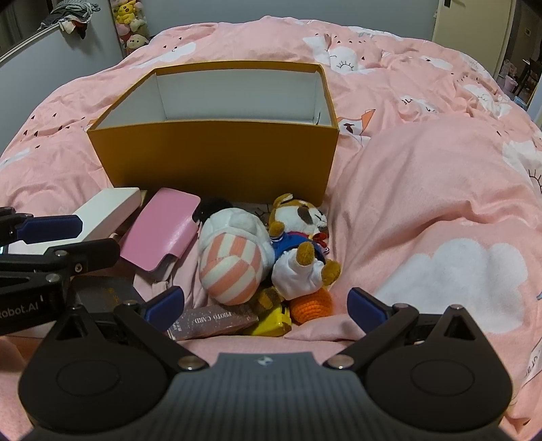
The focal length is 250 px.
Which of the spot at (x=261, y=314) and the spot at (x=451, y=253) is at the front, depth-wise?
spot at (x=451, y=253)
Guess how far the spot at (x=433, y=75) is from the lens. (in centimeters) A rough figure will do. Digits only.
56
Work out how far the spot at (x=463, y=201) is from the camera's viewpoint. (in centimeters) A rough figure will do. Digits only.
18
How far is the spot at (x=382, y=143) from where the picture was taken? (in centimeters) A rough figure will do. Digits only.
30
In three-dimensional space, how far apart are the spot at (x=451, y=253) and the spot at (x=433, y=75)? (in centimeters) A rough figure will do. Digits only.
75
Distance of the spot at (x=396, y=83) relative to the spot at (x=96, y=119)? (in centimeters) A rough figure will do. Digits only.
72
